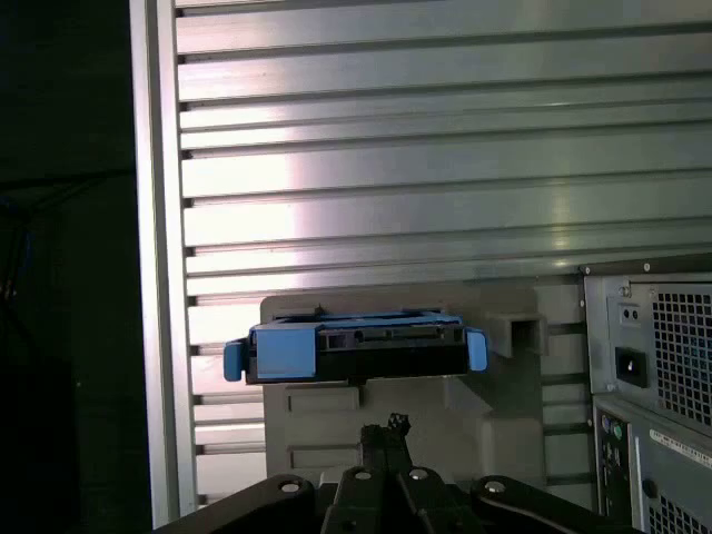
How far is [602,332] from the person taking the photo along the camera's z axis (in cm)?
32.9

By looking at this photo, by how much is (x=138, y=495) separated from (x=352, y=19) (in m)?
1.259

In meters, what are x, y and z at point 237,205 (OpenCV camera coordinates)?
(-0.096, -0.054, 0.356)

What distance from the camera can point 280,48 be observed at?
35.8cm

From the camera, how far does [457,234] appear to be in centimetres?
35.3

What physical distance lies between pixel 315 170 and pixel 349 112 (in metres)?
0.055

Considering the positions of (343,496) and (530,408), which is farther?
(530,408)

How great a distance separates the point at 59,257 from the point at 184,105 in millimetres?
1053

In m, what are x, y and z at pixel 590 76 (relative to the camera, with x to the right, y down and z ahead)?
(0.190, -0.159, 0.354)

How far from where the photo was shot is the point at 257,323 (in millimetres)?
350

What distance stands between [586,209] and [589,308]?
3.14 inches

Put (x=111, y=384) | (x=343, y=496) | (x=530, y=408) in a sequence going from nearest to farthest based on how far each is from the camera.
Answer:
(x=343, y=496)
(x=530, y=408)
(x=111, y=384)

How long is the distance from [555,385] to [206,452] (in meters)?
0.281

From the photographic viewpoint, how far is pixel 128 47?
1.200 metres

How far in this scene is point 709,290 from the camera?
0.706ft

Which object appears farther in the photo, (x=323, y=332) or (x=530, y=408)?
(x=530, y=408)

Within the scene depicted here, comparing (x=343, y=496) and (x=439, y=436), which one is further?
(x=439, y=436)

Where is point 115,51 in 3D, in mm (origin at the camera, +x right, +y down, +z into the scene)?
(-666, -608, 1201)

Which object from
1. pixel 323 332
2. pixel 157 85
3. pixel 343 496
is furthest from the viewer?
pixel 157 85

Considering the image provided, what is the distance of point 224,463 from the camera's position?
347mm

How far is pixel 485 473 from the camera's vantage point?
343mm

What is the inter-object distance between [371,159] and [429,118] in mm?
58

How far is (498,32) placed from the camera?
13.98 inches
